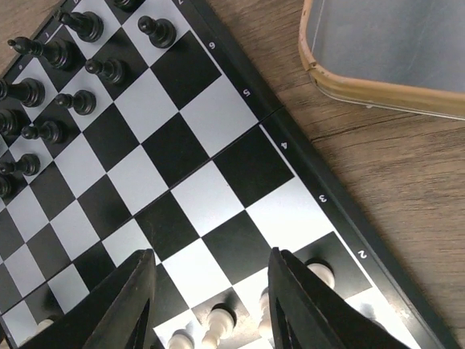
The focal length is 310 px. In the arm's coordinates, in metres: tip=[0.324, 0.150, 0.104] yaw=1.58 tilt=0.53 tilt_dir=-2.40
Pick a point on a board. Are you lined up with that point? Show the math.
Board: pixel (189, 166)
Spot straight below the gripper: (263, 215)
Offset right in the picture ≈ -0.042 m
Offset up in the picture ≈ 0.024 m
Picture right, in the arm's axes = (cos(yaw), sin(yaw)) = (cos(1.58), sin(1.58)) = (-0.009, 1.000)
Picture up, in the arm's axes = (-sin(yaw), cos(yaw)) = (-1.000, -0.009)
Move = offset right × picture right + offset up × picture up = -0.042 × (-0.009, 1.000) + 0.024 × (-1.000, -0.009) = (-0.024, -0.042) m
New position = tip + move = (0.324, 0.150) + (-0.024, -0.042) = (0.300, 0.108) m
Distance to move = √((-0.024)² + (-0.042)²) = 0.048 m
Lined up (within 0.02 m)? 0.048 ≥ 0.02, so no
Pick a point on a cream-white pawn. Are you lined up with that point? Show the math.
Cream-white pawn: pixel (221, 322)
Spot straight below the gripper: (263, 215)
Offset right in the picture ≈ -0.022 m
Offset up in the picture ≈ -0.060 m
Picture right, in the arm's axes = (cos(yaw), sin(yaw)) = (cos(1.58), sin(1.58)) = (-0.009, 1.000)
Picture up, in the arm's axes = (-sin(yaw), cos(yaw)) = (-1.000, -0.009)
Move = offset right × picture right + offset up × picture up = -0.022 × (-0.009, 1.000) + (-0.060) × (-1.000, -0.009) = (0.060, -0.021) m
New position = tip + move = (0.324, 0.150) + (0.060, -0.021) = (0.384, 0.129) m
Distance to move = √(0.060² + (-0.021)²) = 0.064 m
Lined up (within 0.02 m)? 0.064 ≥ 0.02, so no
